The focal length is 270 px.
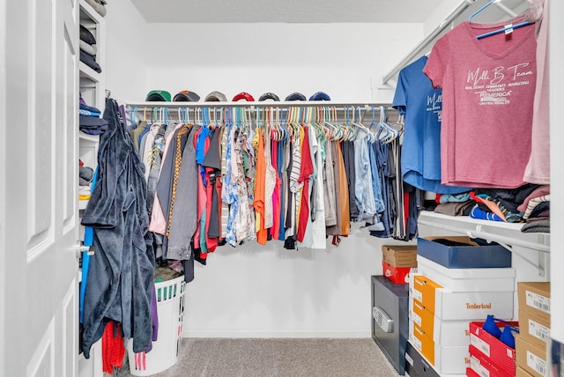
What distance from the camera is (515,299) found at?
1296 mm

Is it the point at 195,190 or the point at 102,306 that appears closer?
the point at 102,306

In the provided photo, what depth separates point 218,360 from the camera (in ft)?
6.04

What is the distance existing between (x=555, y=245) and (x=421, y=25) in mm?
2354

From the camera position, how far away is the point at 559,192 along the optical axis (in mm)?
400

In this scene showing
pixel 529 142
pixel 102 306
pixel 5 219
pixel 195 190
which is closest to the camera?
pixel 5 219

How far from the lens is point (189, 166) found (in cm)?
157

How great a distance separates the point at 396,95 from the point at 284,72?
1.02m

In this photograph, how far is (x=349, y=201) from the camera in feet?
5.32

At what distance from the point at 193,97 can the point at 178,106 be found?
120mm

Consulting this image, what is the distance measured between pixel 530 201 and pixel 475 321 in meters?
0.74

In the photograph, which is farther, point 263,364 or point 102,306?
point 263,364

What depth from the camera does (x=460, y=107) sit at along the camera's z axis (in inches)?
41.9

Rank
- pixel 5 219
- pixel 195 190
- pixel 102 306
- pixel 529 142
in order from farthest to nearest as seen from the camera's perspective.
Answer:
pixel 195 190 > pixel 102 306 > pixel 529 142 > pixel 5 219

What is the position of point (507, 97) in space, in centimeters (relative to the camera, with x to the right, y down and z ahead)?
(82, -33, 99)

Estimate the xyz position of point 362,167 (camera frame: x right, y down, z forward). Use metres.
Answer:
(0.48, -0.12, 1.61)

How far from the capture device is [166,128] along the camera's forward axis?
173cm

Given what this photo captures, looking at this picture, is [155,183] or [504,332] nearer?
[504,332]

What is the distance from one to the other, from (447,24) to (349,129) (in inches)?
26.8

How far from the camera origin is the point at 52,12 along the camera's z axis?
58 centimetres

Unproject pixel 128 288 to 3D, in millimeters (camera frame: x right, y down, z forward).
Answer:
(-747, 486, 1319)

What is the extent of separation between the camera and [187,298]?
7.11 ft

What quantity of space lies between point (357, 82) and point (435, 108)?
3.36 ft
